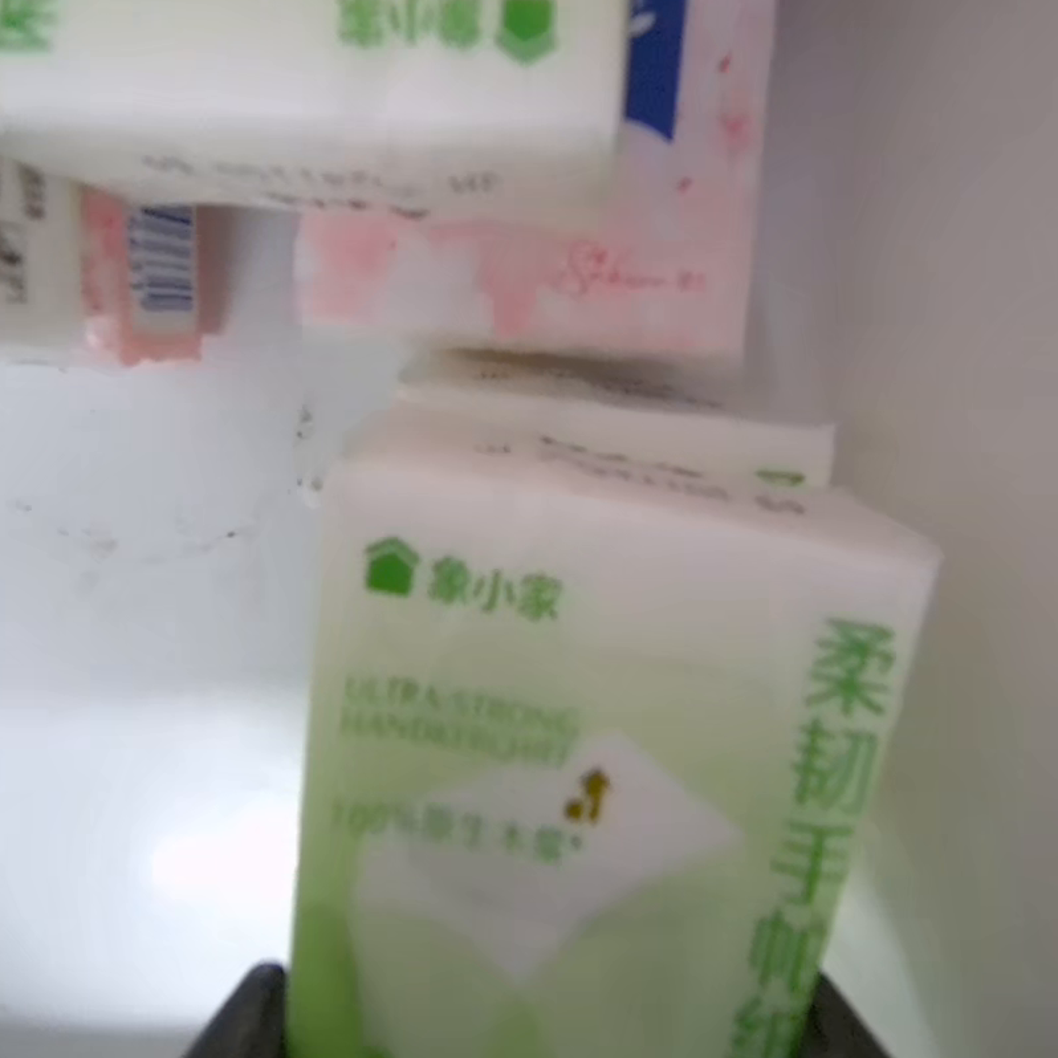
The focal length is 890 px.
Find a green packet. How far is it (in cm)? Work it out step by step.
Location: (614, 646)
Opposite edges: (304, 809), (833, 917)
Span in the image = √((833 - 304)² + (917 - 809)²) = 540 px
Physical span ≈ 4.7 cm
Distance from the camera = focal length · physical span / span in the image = 890 · 4.7 / 540 = 7.7 cm
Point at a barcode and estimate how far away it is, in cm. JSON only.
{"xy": [173, 298], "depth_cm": 10.9}
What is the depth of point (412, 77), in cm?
6.8
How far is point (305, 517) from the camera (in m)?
0.13
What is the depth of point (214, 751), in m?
0.14
